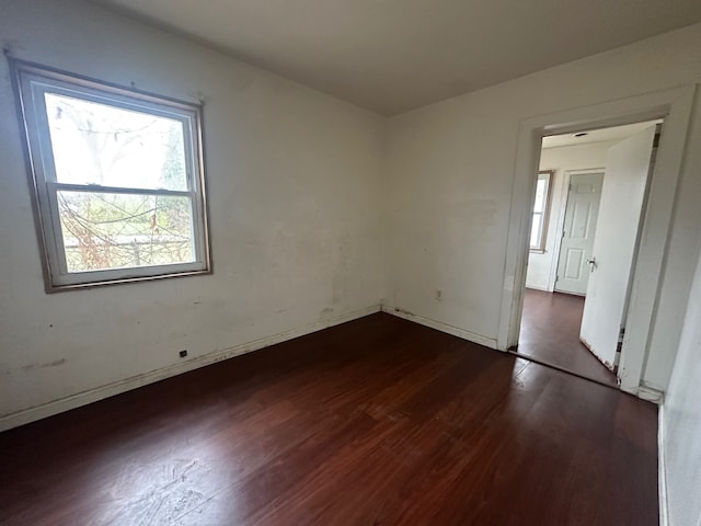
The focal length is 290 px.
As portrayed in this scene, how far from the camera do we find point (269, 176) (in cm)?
272

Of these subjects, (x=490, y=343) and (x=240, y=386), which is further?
(x=490, y=343)

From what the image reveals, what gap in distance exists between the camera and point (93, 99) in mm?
1864

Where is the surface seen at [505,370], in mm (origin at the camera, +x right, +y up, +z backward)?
(1371, -954, -2570)

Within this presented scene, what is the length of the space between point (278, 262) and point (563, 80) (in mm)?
2916

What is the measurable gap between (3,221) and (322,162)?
2389mm

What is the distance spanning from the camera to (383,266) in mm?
4027

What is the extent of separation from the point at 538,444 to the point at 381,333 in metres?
1.80

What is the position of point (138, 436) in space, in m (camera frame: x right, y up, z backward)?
(-1.28, -1.05, -1.75)

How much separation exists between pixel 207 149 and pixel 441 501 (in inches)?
109

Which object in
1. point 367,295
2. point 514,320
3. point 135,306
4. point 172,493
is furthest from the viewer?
point 367,295

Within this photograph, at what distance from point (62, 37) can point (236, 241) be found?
1583mm

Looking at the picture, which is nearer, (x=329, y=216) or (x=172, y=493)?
(x=172, y=493)

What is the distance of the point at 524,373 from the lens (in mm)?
2541

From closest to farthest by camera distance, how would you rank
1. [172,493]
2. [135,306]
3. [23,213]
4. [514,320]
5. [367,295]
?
[172,493] < [23,213] < [135,306] < [514,320] < [367,295]

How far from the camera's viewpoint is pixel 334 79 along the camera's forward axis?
2.71 metres

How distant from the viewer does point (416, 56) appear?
7.47 feet

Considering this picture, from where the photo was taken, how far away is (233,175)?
8.20 feet

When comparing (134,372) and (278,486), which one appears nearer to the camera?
(278,486)

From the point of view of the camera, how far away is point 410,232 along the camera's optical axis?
3662mm

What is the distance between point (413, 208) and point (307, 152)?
144 cm

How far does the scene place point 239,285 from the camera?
8.73ft

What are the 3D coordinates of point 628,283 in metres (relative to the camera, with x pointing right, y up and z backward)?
(2.33, -0.17, -2.44)
